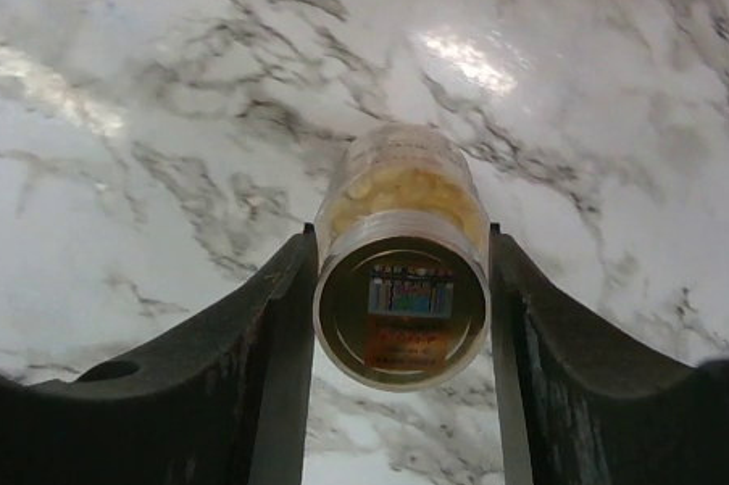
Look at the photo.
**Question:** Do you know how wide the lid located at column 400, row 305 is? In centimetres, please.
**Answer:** 2.7 cm.

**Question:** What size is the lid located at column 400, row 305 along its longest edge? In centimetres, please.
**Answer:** 4.0 cm.

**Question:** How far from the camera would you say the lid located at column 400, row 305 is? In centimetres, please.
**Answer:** 13.7 cm.

